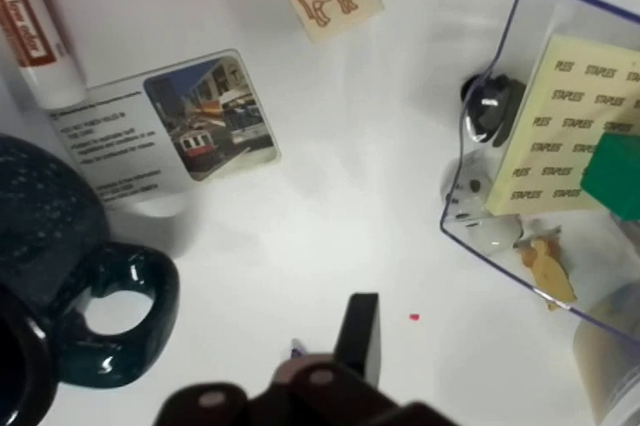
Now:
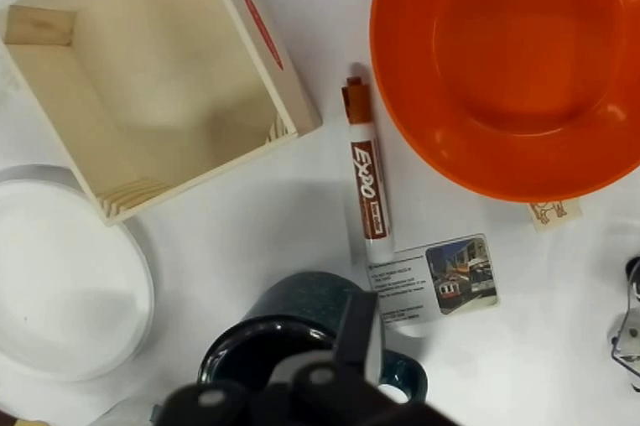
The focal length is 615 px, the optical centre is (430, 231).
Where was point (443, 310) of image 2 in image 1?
[194, 175]
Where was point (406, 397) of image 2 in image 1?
[153, 308]
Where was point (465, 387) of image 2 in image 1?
[248, 278]
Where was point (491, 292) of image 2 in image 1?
[265, 142]
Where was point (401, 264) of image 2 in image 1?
[106, 108]
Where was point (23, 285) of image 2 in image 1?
out of view
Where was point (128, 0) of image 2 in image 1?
out of view
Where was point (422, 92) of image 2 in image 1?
out of view
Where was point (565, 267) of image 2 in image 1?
[372, 96]
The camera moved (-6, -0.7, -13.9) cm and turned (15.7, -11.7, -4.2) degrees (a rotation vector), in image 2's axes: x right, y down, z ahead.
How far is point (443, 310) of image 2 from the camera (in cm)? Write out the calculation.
In image 1: (194, 175)
Lens distortion: small
Corrected for the turn = (194, 175) rotated by (-15.7, 11.7, 4.2) degrees = (327, 332)
Shift in x = 327 - 443 = -116 px
Pixels from centre = 327 - 430 = -103 px
Depth = (focal length * move right - pixels from centre * move ahead) / shift = (615 * (-6) - (-103) * (-13.9)) / (-116) = (-3690 - 1431.7) / (-116) = -5121.7 / (-116) = 44.2 cm
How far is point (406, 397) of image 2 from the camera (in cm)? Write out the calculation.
In image 1: (153, 308)
Lens distortion: small
Corrected for the turn = (153, 308) rotated by (-15.7, 11.7, 4.2) degrees = (269, 461)
Shift in x = 269 - 406 = -137 px
Pixels from centre = 269 - 430 = -161 px
Depth = (focal length * move right - pixels from centre * move ahead) / shift = (615 * (-6) - (-161) * (-13.9)) / (-137) = (-3690 - 2237.9) / (-137) = -5927.9 / (-137) = 43.3 cm
